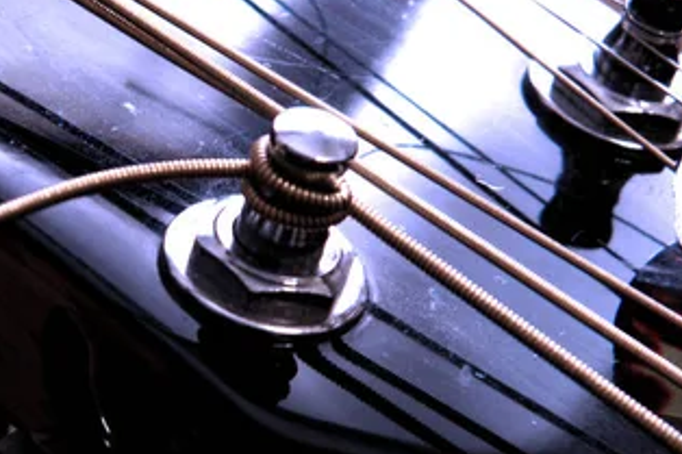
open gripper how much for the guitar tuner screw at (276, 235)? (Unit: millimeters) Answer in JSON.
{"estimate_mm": 16}
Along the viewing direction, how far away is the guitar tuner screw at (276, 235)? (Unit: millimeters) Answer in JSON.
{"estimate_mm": 191}
